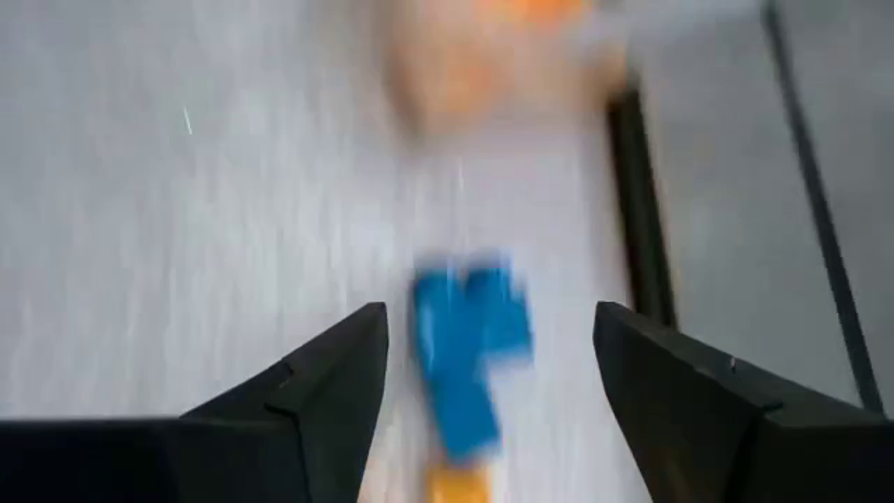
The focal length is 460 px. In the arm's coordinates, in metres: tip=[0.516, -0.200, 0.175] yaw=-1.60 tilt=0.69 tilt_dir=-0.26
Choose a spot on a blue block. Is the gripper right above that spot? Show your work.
Blue block: pixel (468, 350)
Spot straight below the gripper: (408, 369)
Error right in the image: about 0.028 m
Error up in the image: about 0.008 m
Image right, in the arm's axes = (cos(yaw), sin(yaw)) = (cos(-1.60), sin(-1.60)) = (-0.029, -1.000)
Image up, in the arm's axes = (-sin(yaw), cos(yaw)) = (1.000, -0.029)
Move = error right * image right + error up * image up = 0.028 * (-0.029, -1.000) + 0.008 * (1.000, -0.029) = (0.007, -0.028) m
Goal = tip + move = (0.516, -0.200) + (0.007, -0.028) = (0.523, -0.228) m
Length of the move = sqrt(0.007^2 + (-0.028)^2) = 0.029 m
Lined up (within 0.02 m)? 0.029 >= 0.02, so no
